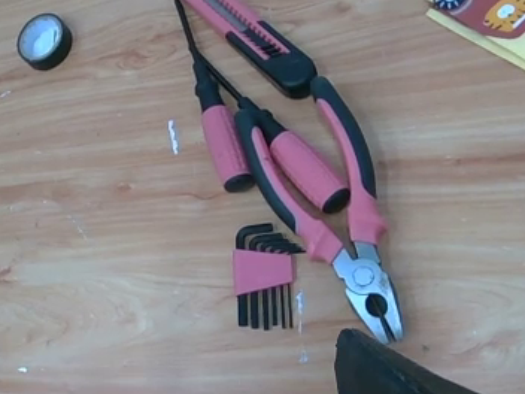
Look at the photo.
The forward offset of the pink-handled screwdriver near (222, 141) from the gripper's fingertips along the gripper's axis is 0.21 m.
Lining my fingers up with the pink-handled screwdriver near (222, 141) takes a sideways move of 0.03 m to the right.
